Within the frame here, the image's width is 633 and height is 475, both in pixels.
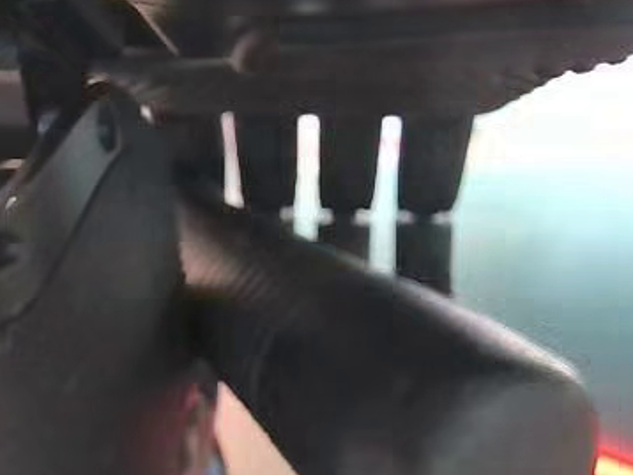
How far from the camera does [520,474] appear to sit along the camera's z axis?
0.06 metres

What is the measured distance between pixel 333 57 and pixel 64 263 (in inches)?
1.51

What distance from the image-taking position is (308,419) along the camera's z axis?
66 millimetres

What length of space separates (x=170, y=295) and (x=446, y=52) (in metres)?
0.05

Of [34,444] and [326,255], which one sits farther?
[326,255]

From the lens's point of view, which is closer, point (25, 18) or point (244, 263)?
point (25, 18)

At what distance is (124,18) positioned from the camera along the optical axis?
6.6 centimetres

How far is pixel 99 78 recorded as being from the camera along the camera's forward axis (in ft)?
0.23

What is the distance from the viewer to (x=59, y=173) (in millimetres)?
55

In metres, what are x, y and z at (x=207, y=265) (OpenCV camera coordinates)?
(-0.018, 0.005, 0.086)

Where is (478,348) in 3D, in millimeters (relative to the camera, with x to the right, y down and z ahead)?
(19, 13, 63)

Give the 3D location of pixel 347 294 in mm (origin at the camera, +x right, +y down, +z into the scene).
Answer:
(4, 8, 73)

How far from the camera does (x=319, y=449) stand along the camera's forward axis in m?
0.06

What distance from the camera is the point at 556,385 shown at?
6.3 centimetres

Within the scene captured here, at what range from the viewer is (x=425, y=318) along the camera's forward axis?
0.219ft

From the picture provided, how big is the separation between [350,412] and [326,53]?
42 millimetres

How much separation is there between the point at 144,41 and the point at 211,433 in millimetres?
63

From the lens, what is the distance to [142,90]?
76 mm

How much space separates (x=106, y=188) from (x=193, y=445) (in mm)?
43
